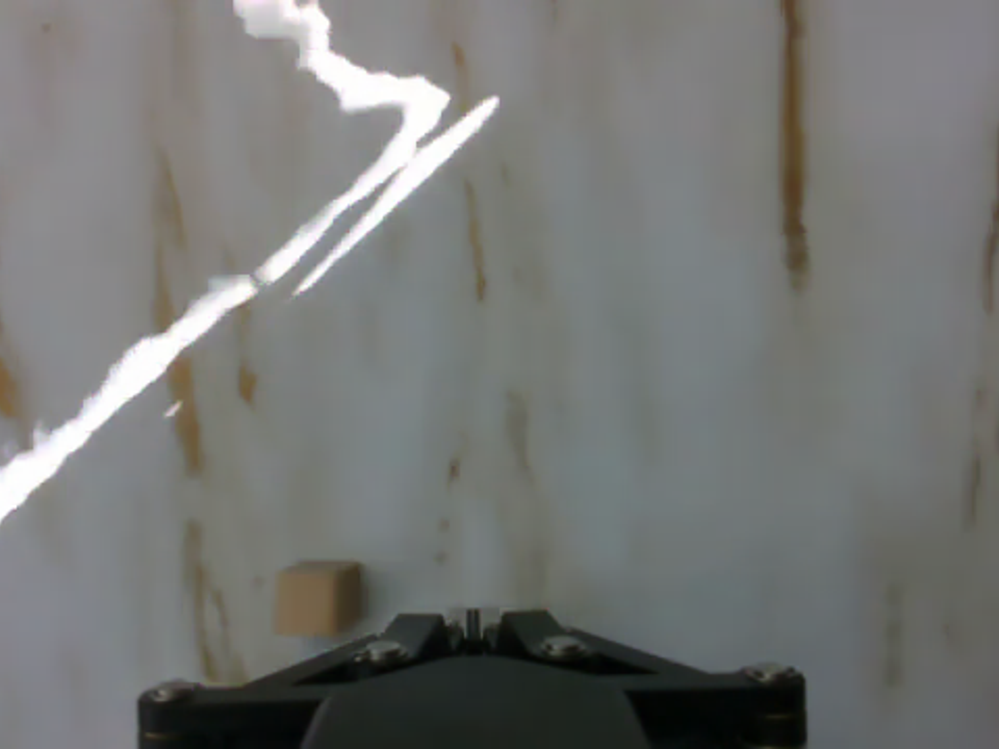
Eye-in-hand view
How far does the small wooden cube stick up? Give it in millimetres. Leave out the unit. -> 21
